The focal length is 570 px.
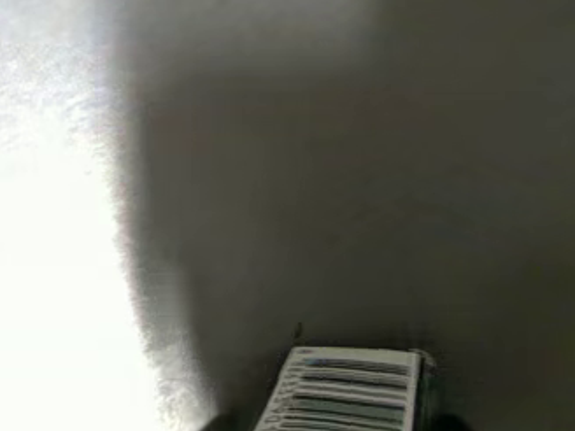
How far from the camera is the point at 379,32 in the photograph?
0.240 ft

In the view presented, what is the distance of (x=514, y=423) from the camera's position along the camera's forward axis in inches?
3.52

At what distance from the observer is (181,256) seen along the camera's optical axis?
0.273 feet

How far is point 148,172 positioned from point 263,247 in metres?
0.02

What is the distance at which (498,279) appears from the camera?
82 mm

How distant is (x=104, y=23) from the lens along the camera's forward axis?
0.244ft

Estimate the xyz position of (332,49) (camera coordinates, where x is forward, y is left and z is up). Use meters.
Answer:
(0.074, -0.006, 0.021)

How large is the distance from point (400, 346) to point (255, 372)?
2.3 centimetres

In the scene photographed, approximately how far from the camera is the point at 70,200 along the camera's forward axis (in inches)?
3.20

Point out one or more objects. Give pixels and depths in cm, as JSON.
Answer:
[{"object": "dark green pack", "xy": [340, 421], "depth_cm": 7.1}]

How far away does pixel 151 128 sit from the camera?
0.256 feet

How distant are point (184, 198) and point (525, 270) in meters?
0.05

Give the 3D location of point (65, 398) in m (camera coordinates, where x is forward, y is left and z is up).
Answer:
(0.091, 0.035, -0.029)

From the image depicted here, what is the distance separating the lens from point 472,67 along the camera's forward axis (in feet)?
0.24
